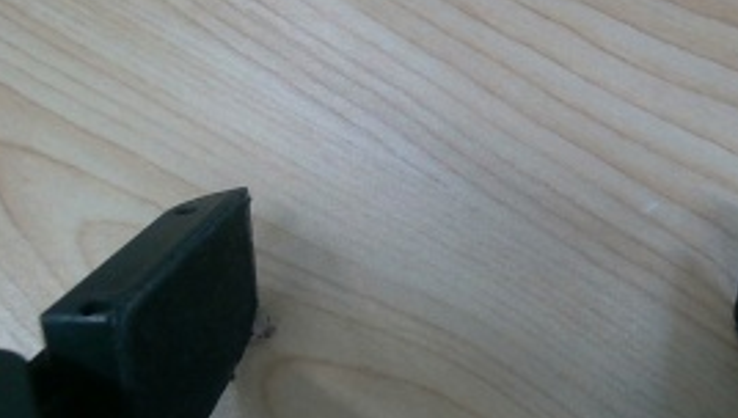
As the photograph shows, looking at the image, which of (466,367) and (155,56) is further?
(155,56)

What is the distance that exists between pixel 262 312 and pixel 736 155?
0.306 feet

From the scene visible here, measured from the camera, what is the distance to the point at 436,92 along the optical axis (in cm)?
12.2

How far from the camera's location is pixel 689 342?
0.308 ft

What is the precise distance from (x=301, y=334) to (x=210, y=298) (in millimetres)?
27

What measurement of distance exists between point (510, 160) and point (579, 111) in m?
0.019

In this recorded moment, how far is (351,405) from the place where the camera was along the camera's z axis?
0.318 ft

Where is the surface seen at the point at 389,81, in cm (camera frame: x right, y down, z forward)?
(0.5, -2.7, 12.4)

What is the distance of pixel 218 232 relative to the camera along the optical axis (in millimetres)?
81

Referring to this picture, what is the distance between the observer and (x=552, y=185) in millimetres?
110

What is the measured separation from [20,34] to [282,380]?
10.0 centimetres

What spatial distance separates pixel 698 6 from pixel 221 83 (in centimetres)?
10.5

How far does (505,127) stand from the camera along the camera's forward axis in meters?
0.116

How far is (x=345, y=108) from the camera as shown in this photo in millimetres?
122

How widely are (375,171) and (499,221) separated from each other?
25mm

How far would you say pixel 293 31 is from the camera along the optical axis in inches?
5.24

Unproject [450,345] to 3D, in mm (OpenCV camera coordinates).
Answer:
(14, 23, 99)

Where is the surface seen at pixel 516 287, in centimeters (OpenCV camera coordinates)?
(2.6, 1.4, 10.2)

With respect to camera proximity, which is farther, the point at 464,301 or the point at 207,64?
the point at 207,64

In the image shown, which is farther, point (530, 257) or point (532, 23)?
point (532, 23)

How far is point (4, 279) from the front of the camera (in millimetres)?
114
